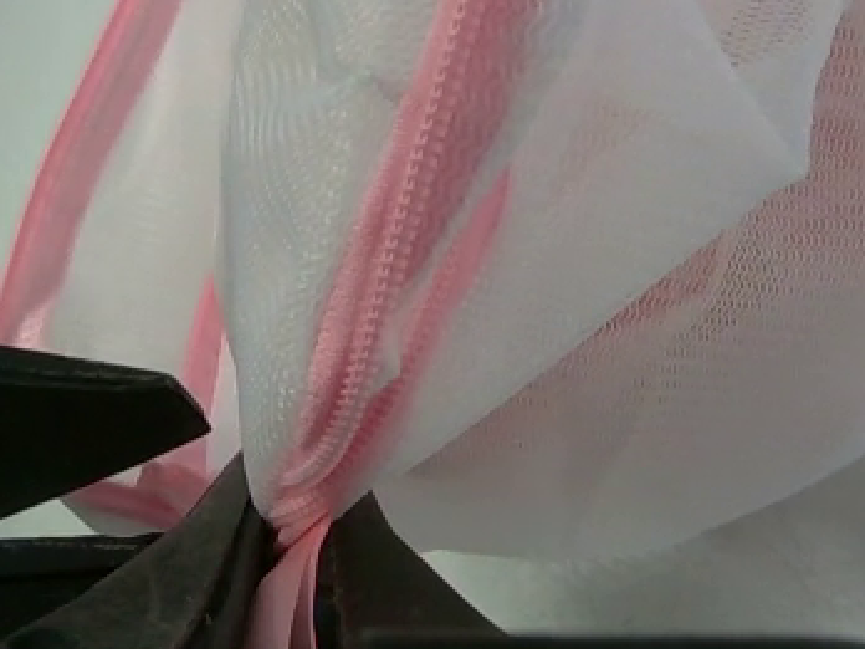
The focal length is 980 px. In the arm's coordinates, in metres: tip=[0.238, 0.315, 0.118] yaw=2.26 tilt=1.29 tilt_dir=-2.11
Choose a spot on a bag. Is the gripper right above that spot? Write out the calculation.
Bag: pixel (413, 175)
Going straight down, the gripper lands at: (507, 497)
Error right in the image ~ 0.051 m (as if seen from straight overhead; perspective puts the point's pixel left of the landing spot)
Error up in the image ~ 0.024 m
Image right, in the arm's axes = (cos(yaw), sin(yaw)) = (cos(2.26), sin(2.26)) = (-0.636, 0.772)
Image up, in the arm's axes = (-sin(yaw), cos(yaw)) = (-0.772, -0.636)
Move = error right * image right + error up * image up = 0.051 * (-0.636, 0.772) + 0.024 * (-0.772, -0.636) = (-0.051, 0.024) m
Target = tip + move = (0.238, 0.315) + (-0.051, 0.024) = (0.187, 0.339) m
Length of the move = sqrt((-0.051)**2 + 0.024**2) = 0.056 m
Lined up (within 0.02 m)? 0.056 >= 0.02, so no
